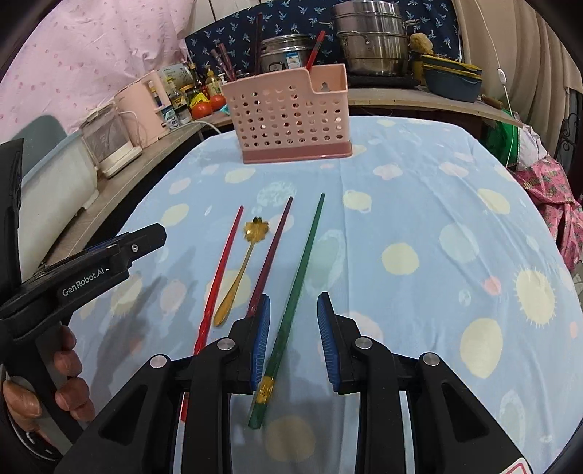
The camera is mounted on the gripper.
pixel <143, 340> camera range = 17 centimeters
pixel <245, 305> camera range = 18 centimeters
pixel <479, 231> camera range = 18 centimeters
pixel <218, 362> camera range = 7 centimeters
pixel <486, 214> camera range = 19 centimeters
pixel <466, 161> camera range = 27 centimeters
